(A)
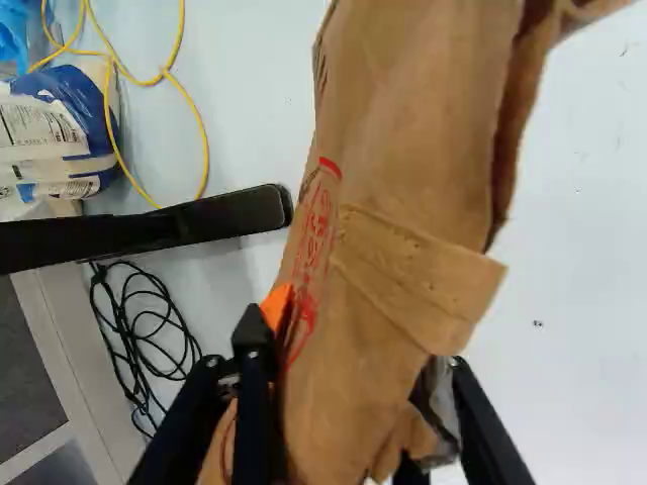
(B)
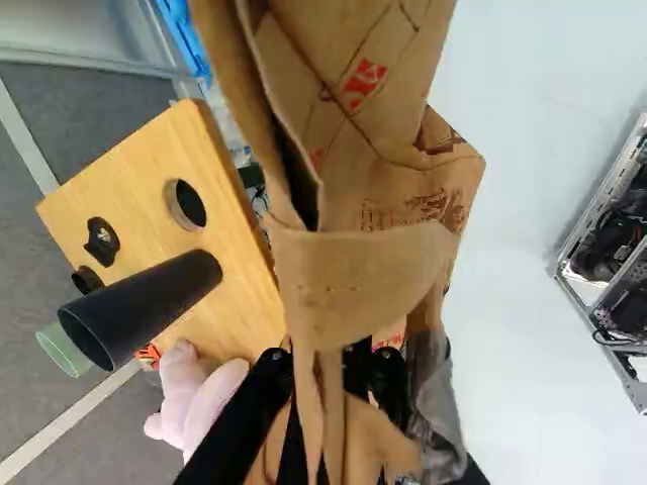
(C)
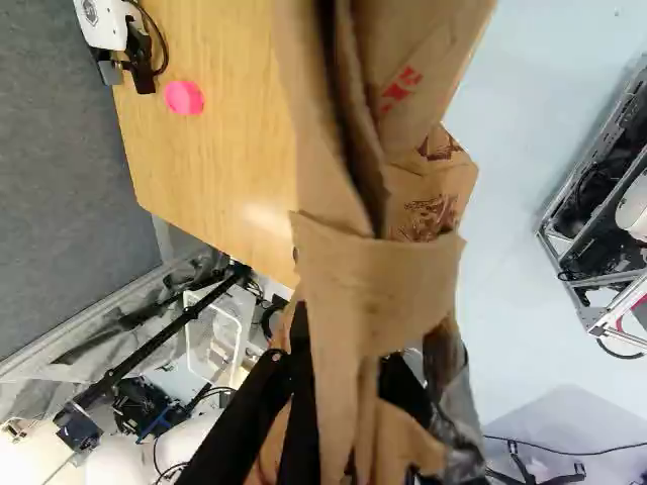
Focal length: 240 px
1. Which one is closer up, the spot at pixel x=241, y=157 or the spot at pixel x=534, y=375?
The spot at pixel x=241, y=157.
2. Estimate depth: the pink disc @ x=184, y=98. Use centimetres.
38.6 centimeters.
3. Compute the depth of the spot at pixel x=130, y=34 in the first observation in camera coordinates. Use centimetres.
41.2 centimeters.
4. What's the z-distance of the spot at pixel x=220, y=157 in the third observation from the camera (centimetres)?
44.3 centimeters.
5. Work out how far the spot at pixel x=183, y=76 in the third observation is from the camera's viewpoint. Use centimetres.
39.1 centimeters.
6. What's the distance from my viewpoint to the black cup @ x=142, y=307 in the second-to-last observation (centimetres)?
27.1 centimeters.
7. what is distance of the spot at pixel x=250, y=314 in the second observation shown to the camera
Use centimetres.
40.1 centimeters.
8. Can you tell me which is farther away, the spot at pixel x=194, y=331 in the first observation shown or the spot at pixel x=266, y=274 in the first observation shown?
The spot at pixel x=194, y=331 in the first observation shown.
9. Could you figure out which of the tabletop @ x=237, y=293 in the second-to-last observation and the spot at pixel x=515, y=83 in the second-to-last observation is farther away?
The spot at pixel x=515, y=83 in the second-to-last observation.
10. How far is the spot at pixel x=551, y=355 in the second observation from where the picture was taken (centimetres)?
95.0 centimeters.
